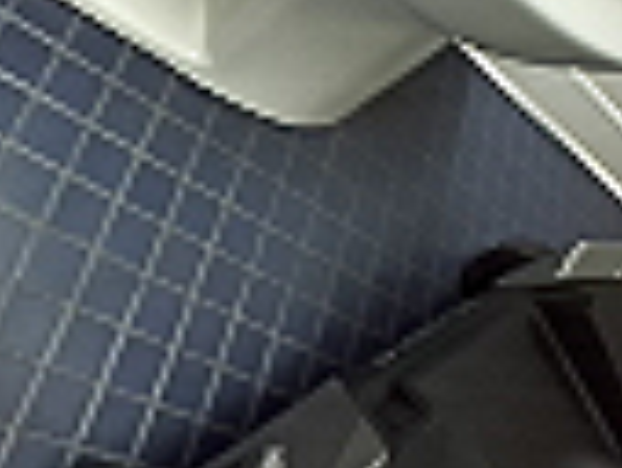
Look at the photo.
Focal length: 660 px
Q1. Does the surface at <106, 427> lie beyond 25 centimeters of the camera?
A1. Yes.

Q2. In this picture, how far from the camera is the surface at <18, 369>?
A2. Close to 55.7 centimeters.

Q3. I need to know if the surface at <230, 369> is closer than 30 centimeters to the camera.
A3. No.

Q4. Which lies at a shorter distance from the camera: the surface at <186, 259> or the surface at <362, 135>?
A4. the surface at <186, 259>

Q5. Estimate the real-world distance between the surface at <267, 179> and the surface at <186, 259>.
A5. ~13.8 centimeters

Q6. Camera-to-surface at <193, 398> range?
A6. The camera is 64.8 centimeters from the surface at <193, 398>.

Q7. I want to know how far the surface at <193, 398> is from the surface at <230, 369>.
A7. Around 4.8 centimeters.

